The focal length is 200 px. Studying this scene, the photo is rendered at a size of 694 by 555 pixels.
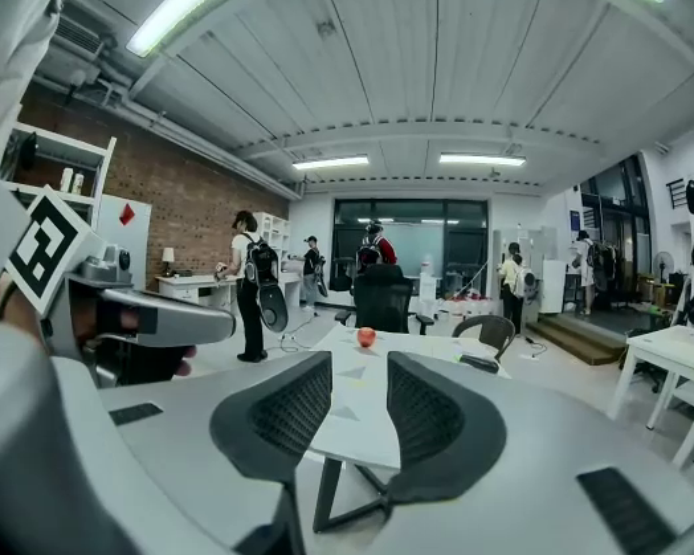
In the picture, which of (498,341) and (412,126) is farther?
(412,126)

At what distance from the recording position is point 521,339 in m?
2.462

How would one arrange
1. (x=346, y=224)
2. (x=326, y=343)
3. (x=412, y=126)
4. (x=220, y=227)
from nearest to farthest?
(x=326, y=343) < (x=412, y=126) < (x=220, y=227) < (x=346, y=224)

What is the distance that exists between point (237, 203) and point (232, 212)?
213mm

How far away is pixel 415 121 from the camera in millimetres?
1977

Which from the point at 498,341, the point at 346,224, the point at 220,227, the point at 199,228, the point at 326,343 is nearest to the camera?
the point at 326,343

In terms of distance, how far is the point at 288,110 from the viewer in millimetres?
1953

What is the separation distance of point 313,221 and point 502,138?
3928 millimetres

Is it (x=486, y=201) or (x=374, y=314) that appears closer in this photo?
(x=374, y=314)

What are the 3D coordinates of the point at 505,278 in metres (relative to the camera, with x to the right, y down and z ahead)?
(2.581, 0.077, 2.762)

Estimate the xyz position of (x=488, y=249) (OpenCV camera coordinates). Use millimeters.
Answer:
(2853, -513, 3506)

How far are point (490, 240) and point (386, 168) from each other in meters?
2.529

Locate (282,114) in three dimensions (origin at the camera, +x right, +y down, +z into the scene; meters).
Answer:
(-0.853, -2.040, 2.026)

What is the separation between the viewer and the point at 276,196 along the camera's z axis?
4.230 meters

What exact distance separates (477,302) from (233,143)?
5086 millimetres

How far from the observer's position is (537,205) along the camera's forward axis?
2.891 meters

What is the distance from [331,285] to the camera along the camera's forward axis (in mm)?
4669

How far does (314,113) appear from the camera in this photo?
200.7cm

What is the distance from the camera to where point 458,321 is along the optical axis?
331.3cm

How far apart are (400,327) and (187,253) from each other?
3017 millimetres

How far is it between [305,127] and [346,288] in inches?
128.63

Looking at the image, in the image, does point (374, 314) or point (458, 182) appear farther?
point (458, 182)

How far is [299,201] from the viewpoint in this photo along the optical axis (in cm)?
462.3
